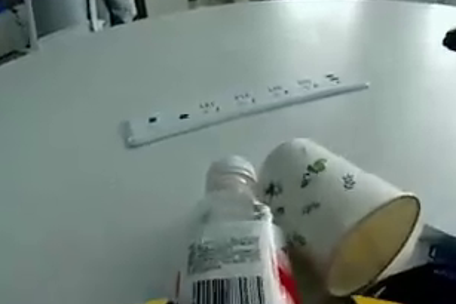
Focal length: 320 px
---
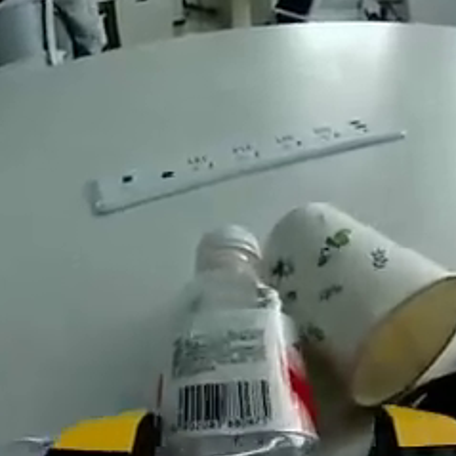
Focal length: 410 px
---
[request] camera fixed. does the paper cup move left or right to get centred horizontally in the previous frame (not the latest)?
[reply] Left
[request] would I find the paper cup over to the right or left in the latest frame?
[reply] Right
